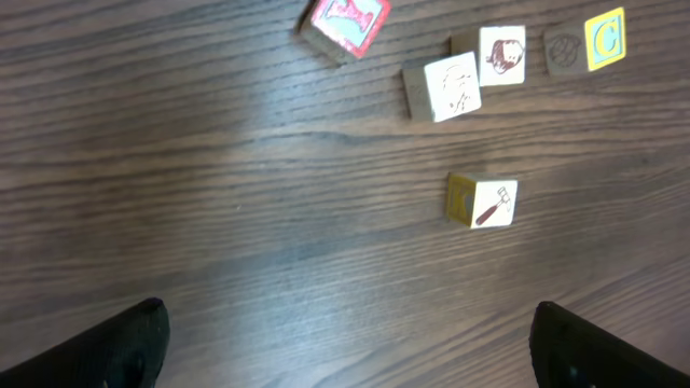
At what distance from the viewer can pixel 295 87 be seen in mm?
191

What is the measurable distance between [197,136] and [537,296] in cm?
28.3

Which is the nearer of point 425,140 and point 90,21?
point 90,21

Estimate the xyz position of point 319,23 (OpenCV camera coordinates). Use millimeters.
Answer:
(-12, -78, 159)

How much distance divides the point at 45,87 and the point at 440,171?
0.215 m

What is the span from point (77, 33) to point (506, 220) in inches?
9.75

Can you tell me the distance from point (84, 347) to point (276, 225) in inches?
5.58

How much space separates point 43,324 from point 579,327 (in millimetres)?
241

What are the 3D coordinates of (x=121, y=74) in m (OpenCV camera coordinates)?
(-0.108, -0.058, 0.167)

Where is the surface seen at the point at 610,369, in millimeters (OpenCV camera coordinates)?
(51, 34, 67)

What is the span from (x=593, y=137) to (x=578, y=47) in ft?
0.273

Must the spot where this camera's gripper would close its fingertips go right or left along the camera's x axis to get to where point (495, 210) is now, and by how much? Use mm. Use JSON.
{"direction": "right", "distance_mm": 92}

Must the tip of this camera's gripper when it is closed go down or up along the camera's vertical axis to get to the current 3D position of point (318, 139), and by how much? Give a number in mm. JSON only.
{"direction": "up", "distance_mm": 66}

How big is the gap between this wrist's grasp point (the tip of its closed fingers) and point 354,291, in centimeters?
14.3

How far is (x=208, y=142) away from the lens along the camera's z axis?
0.609 feet

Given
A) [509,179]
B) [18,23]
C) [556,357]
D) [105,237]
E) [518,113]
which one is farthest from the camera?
[518,113]

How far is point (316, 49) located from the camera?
0.622ft

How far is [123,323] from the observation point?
0.077 meters

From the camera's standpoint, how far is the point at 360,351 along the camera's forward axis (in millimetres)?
249

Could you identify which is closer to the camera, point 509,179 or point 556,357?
point 556,357

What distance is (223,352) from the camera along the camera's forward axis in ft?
0.716

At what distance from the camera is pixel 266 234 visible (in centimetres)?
20.7

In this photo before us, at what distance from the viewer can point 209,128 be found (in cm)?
18.4

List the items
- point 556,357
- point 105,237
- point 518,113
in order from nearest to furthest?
point 556,357 → point 105,237 → point 518,113

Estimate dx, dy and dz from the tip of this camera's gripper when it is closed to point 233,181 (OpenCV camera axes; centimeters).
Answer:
(-6.2, -4.1, 9.9)

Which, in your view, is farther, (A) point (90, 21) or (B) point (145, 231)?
(B) point (145, 231)

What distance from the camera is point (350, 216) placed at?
0.220m
